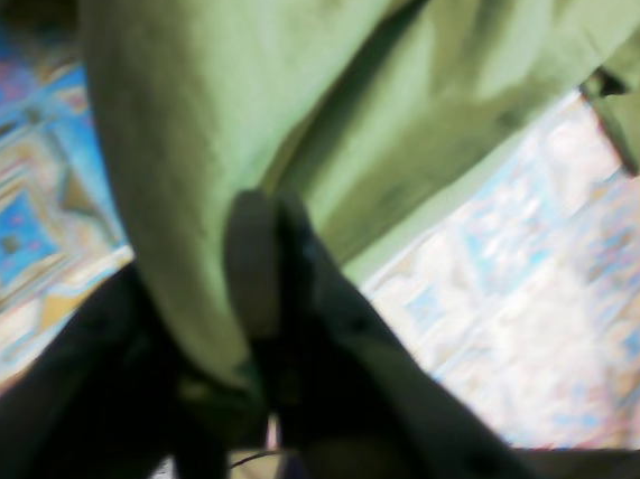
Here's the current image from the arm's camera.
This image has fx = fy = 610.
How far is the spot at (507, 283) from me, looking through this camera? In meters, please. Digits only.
0.427
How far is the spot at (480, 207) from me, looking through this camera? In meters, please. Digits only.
0.403
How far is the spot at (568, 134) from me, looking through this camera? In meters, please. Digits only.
0.448
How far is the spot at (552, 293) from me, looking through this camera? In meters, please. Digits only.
0.459
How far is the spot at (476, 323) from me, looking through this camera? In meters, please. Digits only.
0.413
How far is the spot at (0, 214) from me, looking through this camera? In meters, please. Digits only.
0.228
